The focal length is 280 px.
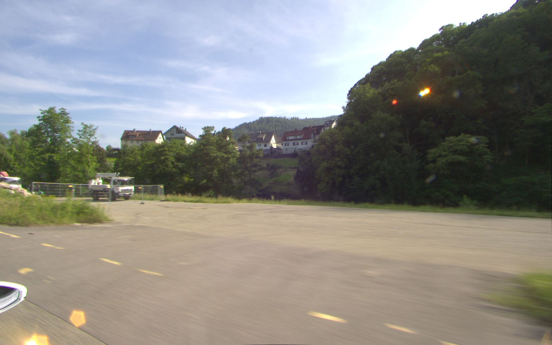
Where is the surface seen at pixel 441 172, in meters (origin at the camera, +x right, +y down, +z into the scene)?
(32.64, -1.02, 55.85)

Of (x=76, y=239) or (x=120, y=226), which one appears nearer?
(x=76, y=239)

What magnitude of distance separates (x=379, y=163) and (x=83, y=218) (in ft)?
196

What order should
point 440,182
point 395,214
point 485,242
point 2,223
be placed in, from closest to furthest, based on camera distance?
point 485,242 → point 2,223 → point 395,214 → point 440,182

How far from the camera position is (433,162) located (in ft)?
222

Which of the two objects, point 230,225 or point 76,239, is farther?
point 230,225

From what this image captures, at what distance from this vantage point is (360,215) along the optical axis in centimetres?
2062

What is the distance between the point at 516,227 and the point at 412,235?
777 centimetres

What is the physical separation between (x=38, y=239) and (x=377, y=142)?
6313 centimetres

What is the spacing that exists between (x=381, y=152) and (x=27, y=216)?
63.3 metres

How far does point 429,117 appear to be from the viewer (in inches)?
2749

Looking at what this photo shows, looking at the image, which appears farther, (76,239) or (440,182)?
(440,182)

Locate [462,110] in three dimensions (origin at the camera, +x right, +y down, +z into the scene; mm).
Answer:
(42312, -14754, 64137)

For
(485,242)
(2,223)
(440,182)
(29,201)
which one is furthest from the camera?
(440,182)

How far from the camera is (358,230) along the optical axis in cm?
1243

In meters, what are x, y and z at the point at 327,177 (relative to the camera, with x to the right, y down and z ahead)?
(12.87, -0.01, 70.92)

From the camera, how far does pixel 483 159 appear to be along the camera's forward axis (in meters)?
63.7

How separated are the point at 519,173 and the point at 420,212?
50.1 meters

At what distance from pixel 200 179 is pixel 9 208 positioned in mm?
69132

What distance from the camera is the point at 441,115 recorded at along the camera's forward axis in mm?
63473

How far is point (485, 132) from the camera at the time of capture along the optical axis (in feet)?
217

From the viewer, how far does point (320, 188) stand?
227ft

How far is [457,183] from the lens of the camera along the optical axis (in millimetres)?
62148
